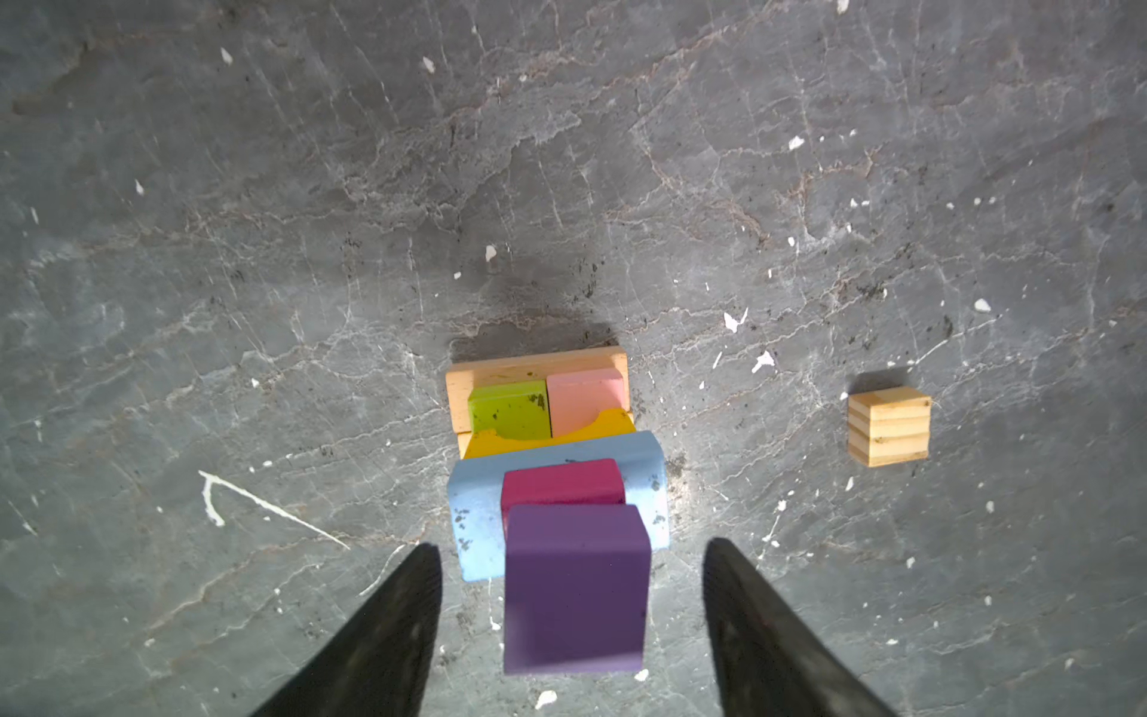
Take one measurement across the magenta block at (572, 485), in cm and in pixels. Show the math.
Real span ≈ 3.0 cm
Endpoints: (501, 503), (621, 474)
Span in pixels = √((621 − 501)² + (503 − 474)²) = 123 px
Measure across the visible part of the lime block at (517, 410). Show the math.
Real span ≈ 2.9 cm
Endpoints: (470, 415), (548, 408)
Span in pixels = √((548 − 470)² + (415 − 408)²) = 78 px
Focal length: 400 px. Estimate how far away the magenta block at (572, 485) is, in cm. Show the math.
Depth = focal length × real span ÷ span in pixels = 400 × 3.0 ÷ 123 = 9.8 cm
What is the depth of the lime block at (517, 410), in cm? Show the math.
Depth = focal length × real span ÷ span in pixels = 400 × 2.9 ÷ 78 = 14.9 cm
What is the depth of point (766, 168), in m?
0.17
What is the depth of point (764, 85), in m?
0.17
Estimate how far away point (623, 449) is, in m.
0.12
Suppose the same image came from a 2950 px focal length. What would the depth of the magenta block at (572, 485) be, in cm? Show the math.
Depth = focal length × real span ÷ span in pixels = 2950 × 3.0 ÷ 123 = 72.0 cm
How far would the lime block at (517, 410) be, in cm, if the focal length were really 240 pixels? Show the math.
Depth = focal length × real span ÷ span in pixels = 240 × 2.9 ÷ 78 = 8.9 cm
